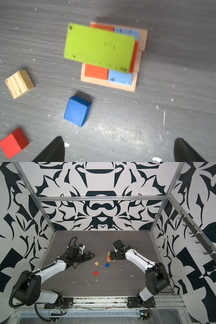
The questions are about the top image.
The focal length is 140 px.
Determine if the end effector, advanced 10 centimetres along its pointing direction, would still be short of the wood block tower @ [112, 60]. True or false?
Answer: false
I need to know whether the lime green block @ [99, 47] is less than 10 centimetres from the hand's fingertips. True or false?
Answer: true
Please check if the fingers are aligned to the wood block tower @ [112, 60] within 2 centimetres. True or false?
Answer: false
